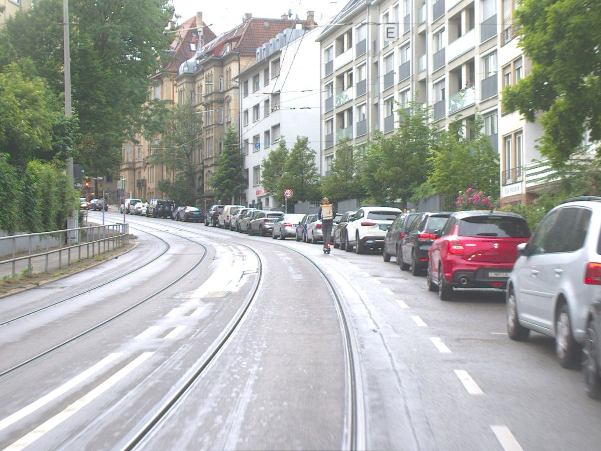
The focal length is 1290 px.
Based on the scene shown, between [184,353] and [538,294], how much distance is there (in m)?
3.89

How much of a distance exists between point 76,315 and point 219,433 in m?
10.3

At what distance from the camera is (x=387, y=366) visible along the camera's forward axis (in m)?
12.1

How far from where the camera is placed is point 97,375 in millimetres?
11875

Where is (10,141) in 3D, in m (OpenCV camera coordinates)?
(-8.73, -2.52, 38.76)

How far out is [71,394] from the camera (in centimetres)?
1072

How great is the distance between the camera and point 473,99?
66021 mm

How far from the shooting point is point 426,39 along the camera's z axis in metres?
76.5

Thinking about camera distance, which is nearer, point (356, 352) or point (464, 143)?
point (356, 352)

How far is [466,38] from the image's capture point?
227ft

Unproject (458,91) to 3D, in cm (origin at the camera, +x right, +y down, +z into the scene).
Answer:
(849, -718, 6928)

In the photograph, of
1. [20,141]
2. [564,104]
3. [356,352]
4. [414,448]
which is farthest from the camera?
[20,141]

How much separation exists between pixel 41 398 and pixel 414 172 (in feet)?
176

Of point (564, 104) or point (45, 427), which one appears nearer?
point (45, 427)

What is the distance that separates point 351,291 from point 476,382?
11892mm

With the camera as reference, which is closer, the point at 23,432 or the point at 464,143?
the point at 23,432

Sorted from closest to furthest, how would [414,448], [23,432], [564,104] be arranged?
[414,448] < [23,432] < [564,104]

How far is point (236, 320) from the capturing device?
17535mm

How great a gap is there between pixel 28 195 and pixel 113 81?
132 feet

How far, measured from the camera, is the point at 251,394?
10.4 m

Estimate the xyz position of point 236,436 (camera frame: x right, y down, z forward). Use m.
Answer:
(-0.43, 1.40, 8.62)

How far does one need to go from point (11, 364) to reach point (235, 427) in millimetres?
4637

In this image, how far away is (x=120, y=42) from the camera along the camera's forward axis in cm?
7990
